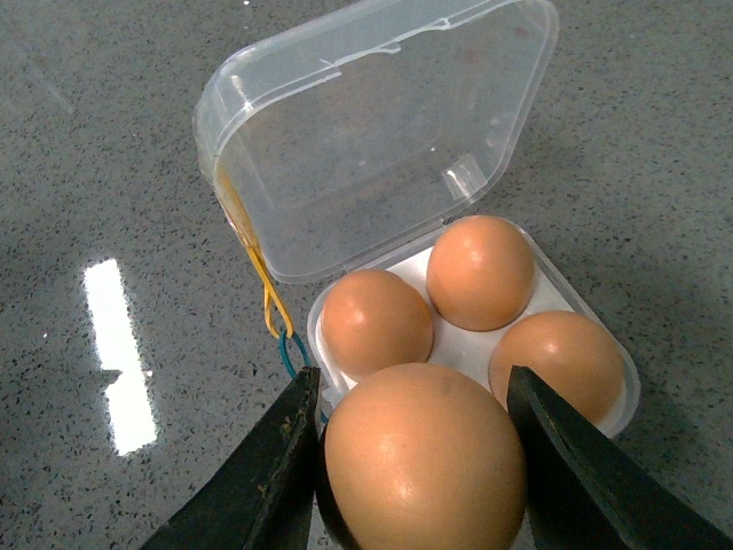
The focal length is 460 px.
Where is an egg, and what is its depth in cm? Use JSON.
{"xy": [479, 281], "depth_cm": 16.6}
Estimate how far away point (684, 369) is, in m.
0.191
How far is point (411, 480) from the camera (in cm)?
7.2
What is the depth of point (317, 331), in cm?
18.2
